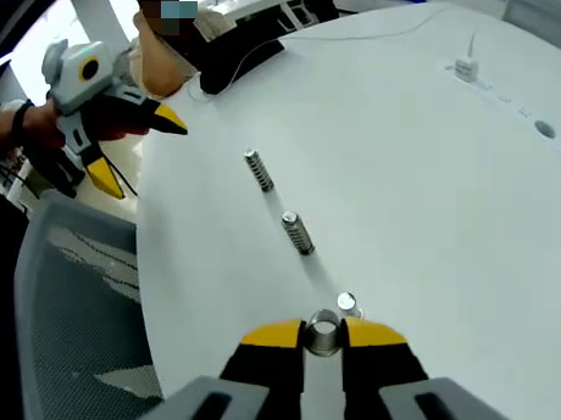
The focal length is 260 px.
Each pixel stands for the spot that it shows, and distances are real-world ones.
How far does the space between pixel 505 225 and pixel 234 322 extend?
27.9 centimetres

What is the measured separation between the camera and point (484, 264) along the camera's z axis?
17.1 cm

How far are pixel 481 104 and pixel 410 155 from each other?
173 mm

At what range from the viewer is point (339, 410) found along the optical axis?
0.152 m

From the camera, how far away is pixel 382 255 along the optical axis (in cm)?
21.4

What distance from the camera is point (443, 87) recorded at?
0.314 meters

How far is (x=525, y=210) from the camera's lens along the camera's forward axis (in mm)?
176

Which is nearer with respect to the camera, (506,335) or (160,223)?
(506,335)

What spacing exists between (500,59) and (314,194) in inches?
20.67

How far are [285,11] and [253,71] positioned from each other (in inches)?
63.75

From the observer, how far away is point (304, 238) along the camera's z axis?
0.217 m

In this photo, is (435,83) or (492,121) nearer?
(492,121)

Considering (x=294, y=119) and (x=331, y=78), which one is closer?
(x=294, y=119)

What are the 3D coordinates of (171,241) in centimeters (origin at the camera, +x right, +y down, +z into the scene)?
(-14.1, 4.1, 30.7)

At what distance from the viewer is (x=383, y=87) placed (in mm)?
352

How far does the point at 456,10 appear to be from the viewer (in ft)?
1.786

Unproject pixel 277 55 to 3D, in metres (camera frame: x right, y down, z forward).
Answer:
(-0.021, -0.379, 0.552)
